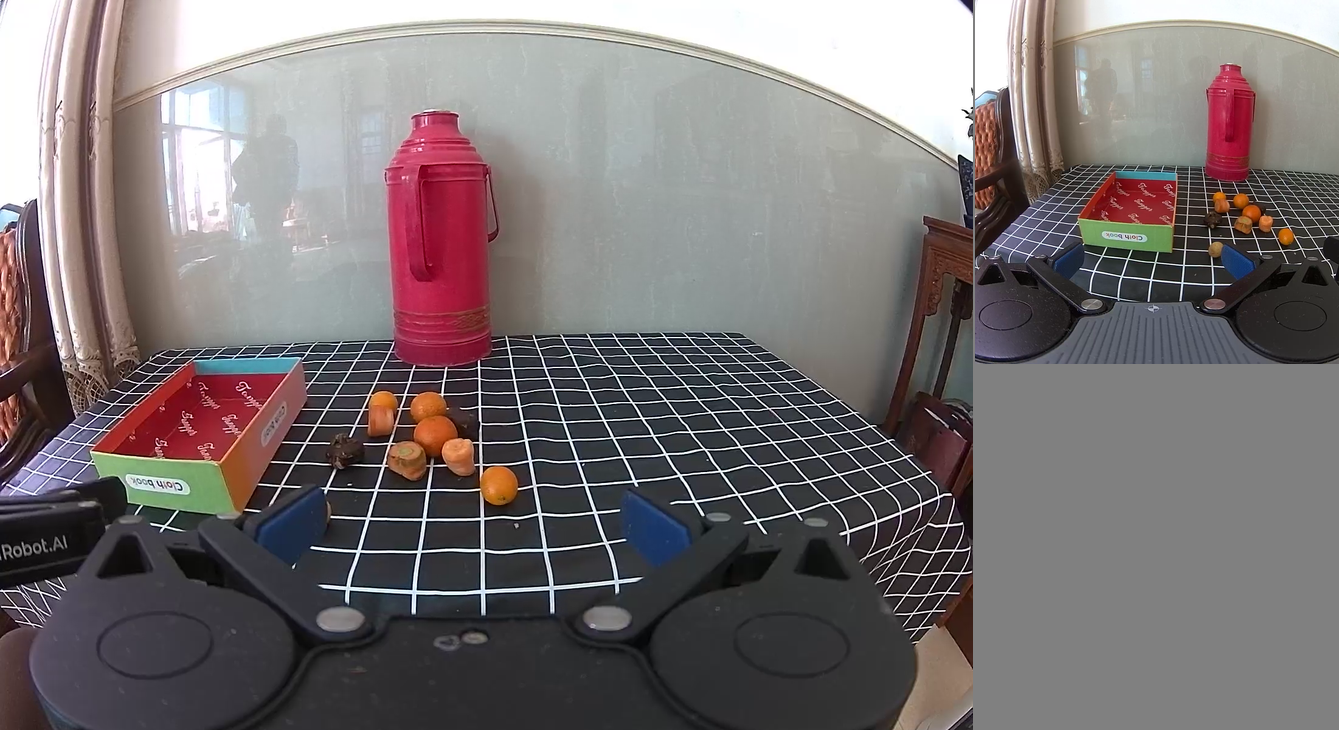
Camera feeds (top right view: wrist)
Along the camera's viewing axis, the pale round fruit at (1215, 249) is 317 mm out.
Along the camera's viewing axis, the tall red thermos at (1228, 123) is 530 mm out.
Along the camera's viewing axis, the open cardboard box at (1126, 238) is 333 mm out.
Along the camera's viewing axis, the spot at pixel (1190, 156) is 753 mm out.
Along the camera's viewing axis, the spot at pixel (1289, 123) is 648 mm out.
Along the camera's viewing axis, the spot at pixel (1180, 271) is 297 mm out.
